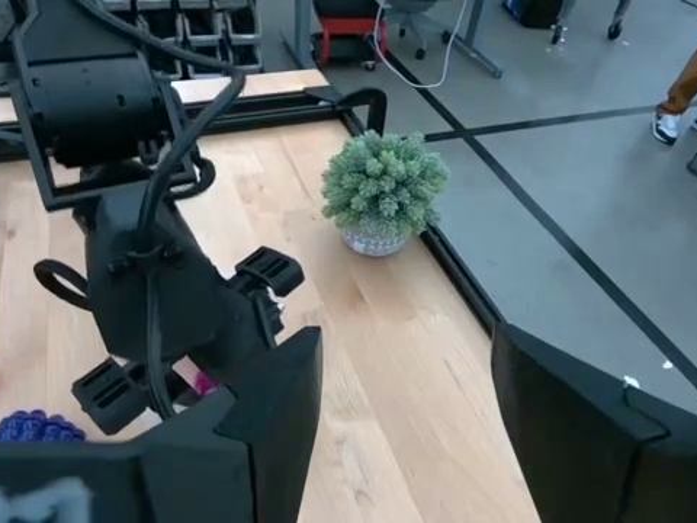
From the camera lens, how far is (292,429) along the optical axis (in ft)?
0.255

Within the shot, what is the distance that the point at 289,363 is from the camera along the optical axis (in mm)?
83

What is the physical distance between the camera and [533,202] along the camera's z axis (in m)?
2.081

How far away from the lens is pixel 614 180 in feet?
7.412

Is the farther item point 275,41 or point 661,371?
point 275,41

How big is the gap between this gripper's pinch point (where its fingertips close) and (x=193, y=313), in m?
0.166

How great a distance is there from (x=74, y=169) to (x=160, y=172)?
8.3 cm

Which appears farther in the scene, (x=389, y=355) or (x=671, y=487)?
(x=389, y=355)

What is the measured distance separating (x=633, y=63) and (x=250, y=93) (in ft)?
11.439

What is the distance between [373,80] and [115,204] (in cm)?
272.8

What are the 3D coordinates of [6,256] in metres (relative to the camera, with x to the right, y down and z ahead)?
(-0.393, -0.006, 0.546)

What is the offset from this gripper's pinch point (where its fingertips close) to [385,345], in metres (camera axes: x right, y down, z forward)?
(0.027, 0.071, 0.397)

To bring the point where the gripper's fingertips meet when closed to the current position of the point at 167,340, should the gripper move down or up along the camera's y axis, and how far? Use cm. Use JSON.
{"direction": "down", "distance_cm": 2.1}

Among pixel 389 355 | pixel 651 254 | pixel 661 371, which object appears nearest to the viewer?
pixel 389 355

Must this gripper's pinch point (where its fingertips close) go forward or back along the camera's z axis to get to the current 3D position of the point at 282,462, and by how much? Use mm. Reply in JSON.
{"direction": "back", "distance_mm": 36}

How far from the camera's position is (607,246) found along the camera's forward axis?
1.922 metres

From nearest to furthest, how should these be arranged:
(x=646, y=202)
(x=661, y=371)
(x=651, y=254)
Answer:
(x=661, y=371)
(x=651, y=254)
(x=646, y=202)

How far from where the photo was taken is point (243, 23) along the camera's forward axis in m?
2.232

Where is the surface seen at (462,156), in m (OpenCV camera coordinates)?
(0.558, -0.514, 2.291)

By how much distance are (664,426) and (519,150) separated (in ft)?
8.268

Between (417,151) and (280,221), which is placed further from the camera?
(280,221)

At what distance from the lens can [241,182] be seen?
0.674m

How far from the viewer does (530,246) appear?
1.881m

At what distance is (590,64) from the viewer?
10.469 feet

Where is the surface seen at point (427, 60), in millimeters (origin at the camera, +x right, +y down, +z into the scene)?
(506, -1283, 2994)

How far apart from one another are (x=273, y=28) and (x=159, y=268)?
3252mm

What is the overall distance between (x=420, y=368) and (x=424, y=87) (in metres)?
2.556
